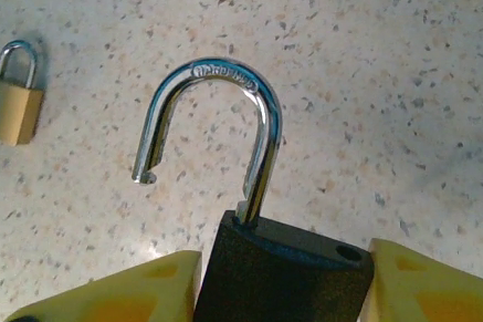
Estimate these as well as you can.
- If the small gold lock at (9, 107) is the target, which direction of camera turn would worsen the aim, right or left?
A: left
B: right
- B
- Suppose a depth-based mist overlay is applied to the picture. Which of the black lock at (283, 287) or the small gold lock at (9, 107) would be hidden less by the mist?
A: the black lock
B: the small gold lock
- A
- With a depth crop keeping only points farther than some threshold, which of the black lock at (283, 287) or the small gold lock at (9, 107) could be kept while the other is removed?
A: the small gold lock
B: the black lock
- A
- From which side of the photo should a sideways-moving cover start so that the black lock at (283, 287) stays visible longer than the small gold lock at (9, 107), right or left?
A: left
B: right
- A
